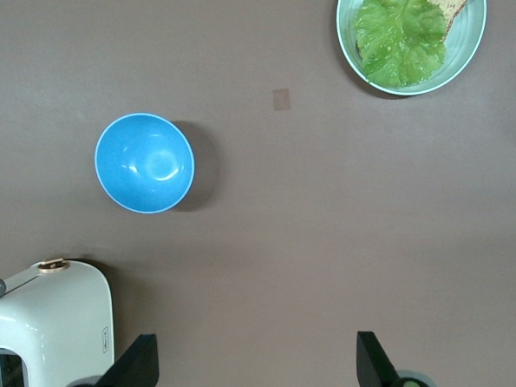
left or right to line up w/ the blue bowl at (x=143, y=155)? Answer in a sentence. -> Relative to my fingers, the blue bowl is on my left.
Based on the wrist camera, what up or down move of the end effector aligns it with the blue bowl? Answer in a sentence. -> In the end effector frame, the vertical misalignment between the approach axis and the blue bowl is 11.6cm up.
Left of the end effector or right of it, where's the toaster? Answer in a sentence. -> To bring the tool in line with the toaster, nudge it left.
How far should the end effector advance along its axis to be level with the blue bowl? Answer in a sentence. -> In the gripper's forward direction, the gap from the tips to the blue bowl measures 33.9cm.
From the tips of the fingers, how far forward along the approach axis is the toaster? Answer in a sentence. -> Projected onto the approach axis, the distance from the fingertips to the toaster comes to 24.1cm.
